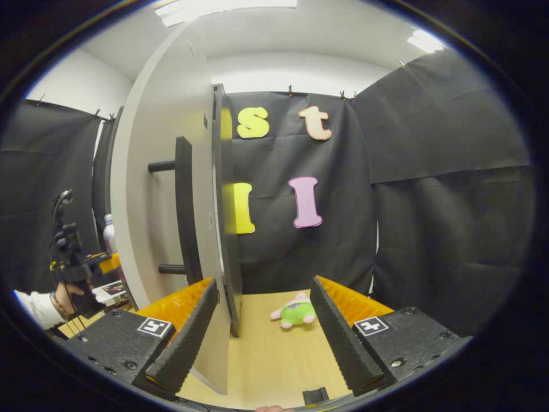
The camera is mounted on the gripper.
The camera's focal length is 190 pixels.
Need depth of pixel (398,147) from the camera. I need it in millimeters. 715 millimeters or so.
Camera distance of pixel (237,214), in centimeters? Its depth is about 95.3 centimeters.
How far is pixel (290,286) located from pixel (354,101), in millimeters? Around 1351 millimeters, point to point.
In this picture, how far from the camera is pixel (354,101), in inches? 36.3 inches or so.
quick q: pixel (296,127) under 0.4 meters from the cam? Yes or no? no
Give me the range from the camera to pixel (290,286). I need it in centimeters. Roughly 95.8 centimeters from the viewpoint.
